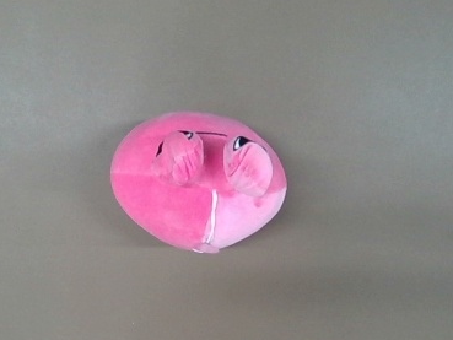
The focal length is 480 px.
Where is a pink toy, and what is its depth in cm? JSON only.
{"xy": [198, 178], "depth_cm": 45.9}
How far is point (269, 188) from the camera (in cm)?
48.1
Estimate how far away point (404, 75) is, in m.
0.566
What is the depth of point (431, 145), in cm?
58.2
